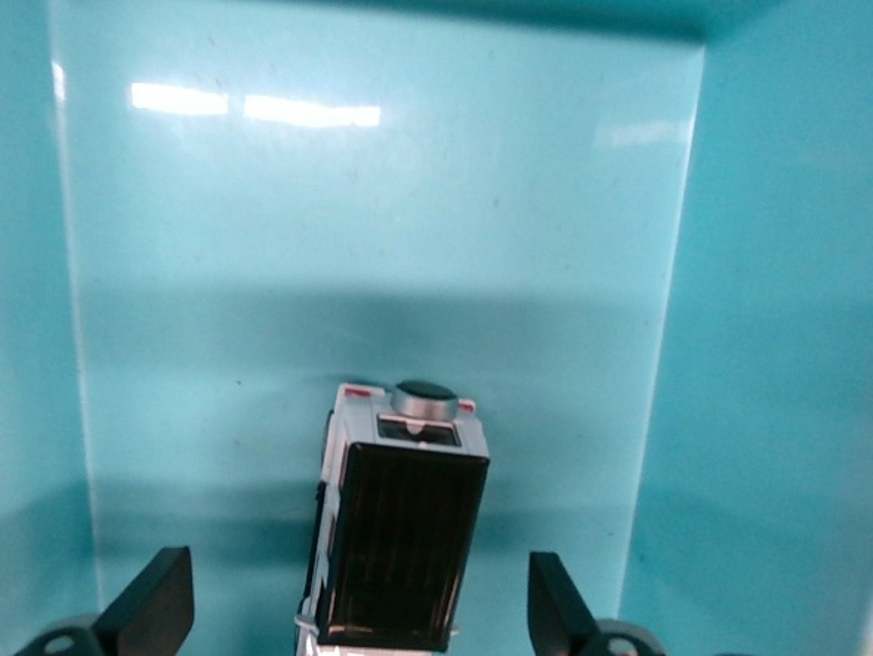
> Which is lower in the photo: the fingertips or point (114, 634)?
Point (114, 634) is lower in the photo.
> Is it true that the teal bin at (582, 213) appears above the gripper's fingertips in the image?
Yes.
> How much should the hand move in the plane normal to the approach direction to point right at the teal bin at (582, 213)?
Move the gripper 0.078 meters to the right and 0.107 meters up.
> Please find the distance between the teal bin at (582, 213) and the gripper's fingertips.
I estimate 0.145 meters.
